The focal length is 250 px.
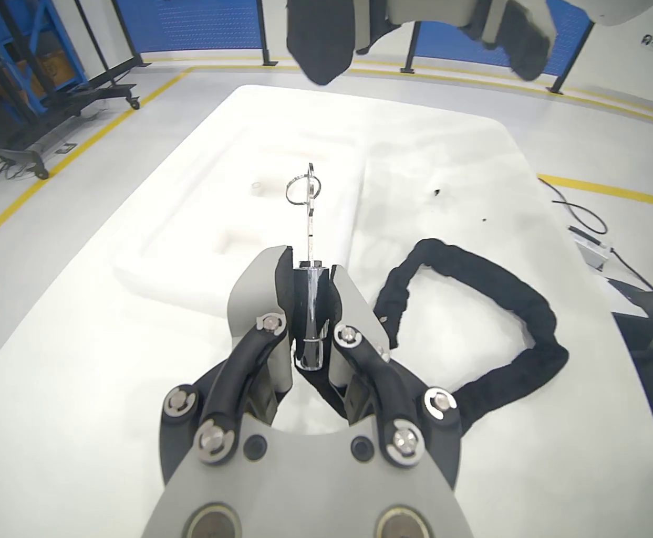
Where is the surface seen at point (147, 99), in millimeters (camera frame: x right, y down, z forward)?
(-1558, -1489, 2022)

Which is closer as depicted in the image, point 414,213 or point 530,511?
point 530,511

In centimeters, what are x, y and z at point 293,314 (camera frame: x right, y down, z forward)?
(-1.5, 2.0, 11.3)

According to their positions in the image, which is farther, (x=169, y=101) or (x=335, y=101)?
(x=169, y=101)

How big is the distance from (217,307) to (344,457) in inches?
7.25

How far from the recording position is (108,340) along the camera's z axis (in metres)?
0.201

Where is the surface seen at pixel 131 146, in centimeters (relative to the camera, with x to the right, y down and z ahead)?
(-129.3, -81.4, 153.9)

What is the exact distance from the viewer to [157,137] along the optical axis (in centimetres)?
161.5

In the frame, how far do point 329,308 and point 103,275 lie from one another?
0.266 m

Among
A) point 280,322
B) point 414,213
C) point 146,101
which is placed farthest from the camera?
point 146,101

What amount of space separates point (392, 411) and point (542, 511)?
210 mm

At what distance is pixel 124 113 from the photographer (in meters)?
1.840

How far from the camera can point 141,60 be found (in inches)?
102.05

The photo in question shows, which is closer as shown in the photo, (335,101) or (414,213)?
(414,213)

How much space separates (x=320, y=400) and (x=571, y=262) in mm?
346

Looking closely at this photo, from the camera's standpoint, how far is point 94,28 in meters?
2.008

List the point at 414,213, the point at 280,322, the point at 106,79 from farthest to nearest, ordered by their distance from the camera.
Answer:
the point at 106,79 → the point at 414,213 → the point at 280,322

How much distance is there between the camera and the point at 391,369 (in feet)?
0.261

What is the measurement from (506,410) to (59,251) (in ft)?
5.181

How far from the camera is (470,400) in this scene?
0.183 meters

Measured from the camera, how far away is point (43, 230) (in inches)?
42.13

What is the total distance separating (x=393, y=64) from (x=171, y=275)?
320.4cm

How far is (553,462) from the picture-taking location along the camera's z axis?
0.178m
